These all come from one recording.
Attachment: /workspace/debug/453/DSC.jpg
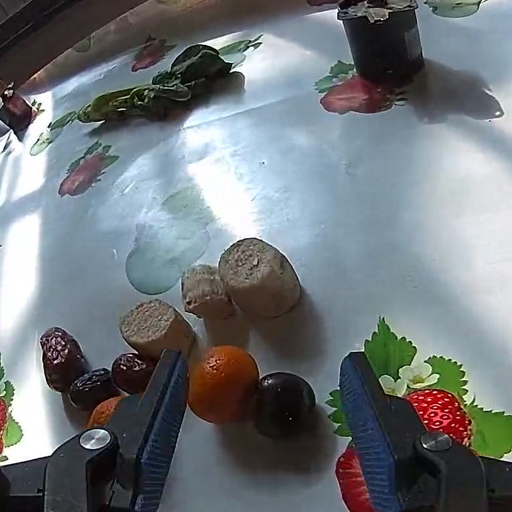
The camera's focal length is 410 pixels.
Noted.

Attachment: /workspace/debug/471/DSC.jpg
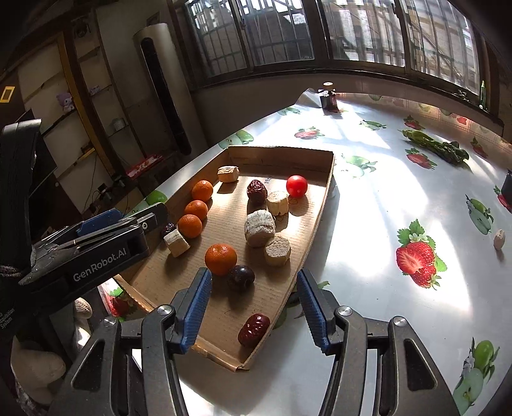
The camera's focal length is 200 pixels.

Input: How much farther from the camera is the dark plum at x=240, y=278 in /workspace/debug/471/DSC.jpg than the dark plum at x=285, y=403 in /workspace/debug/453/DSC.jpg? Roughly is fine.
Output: 3 centimeters
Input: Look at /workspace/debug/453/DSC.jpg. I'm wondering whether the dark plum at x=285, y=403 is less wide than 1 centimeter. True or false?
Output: False
